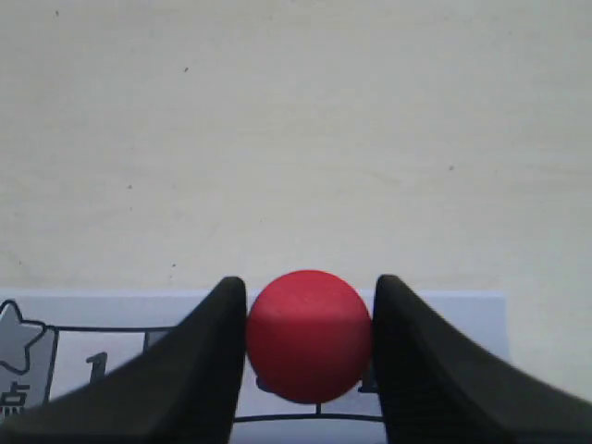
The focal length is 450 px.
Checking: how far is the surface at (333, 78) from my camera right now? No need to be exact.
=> About 296 millimeters
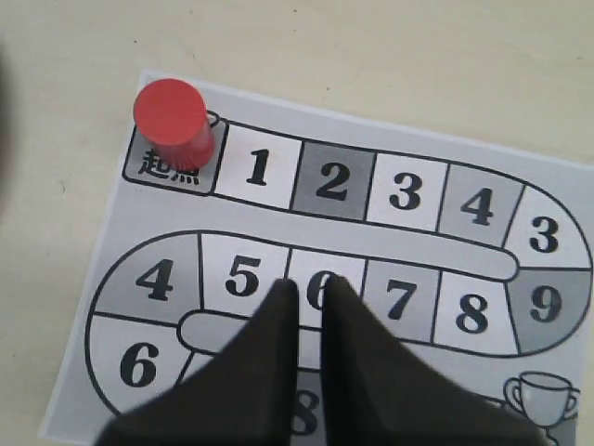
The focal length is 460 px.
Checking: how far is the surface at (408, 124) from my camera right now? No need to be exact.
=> About 290 millimeters
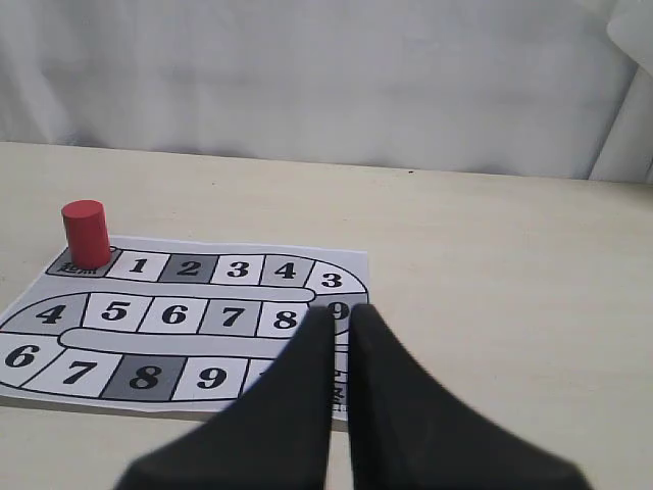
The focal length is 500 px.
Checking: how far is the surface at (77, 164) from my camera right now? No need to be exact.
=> About 654 millimeters
